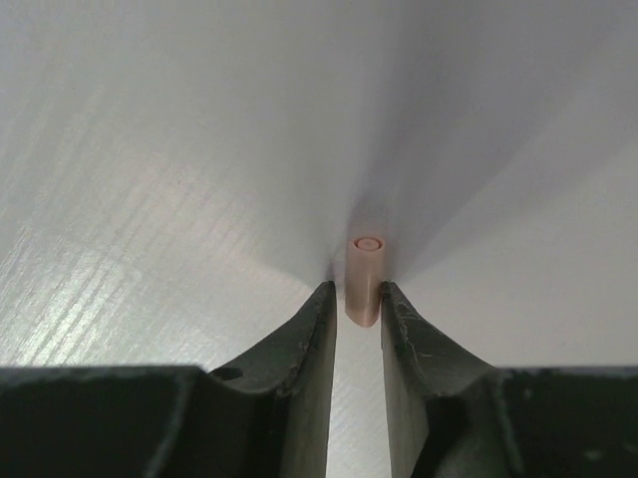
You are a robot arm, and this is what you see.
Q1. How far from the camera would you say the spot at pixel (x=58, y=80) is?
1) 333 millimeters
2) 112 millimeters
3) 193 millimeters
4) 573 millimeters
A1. 2)

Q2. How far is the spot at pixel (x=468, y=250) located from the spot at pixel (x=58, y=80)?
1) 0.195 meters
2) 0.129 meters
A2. 2)

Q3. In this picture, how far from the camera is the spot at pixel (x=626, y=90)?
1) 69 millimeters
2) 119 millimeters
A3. 2)

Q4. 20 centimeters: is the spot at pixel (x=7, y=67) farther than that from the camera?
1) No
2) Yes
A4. 1)

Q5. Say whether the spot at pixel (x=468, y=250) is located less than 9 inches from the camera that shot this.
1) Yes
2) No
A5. 1)

